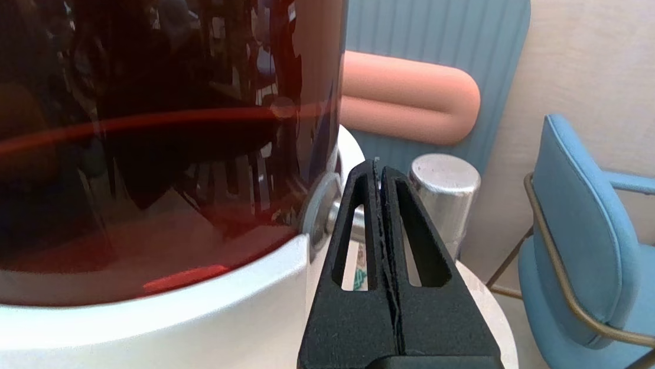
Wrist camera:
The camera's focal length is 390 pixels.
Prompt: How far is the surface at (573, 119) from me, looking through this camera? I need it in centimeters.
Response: 102.6

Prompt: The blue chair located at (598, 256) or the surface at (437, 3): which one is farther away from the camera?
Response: surface at (437, 3)

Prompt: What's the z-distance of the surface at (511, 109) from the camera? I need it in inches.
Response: 41.6

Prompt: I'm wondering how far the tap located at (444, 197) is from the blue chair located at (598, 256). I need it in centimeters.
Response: 61.5

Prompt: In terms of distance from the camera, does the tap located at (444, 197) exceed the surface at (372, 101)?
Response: No

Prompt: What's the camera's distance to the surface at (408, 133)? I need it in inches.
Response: 43.6

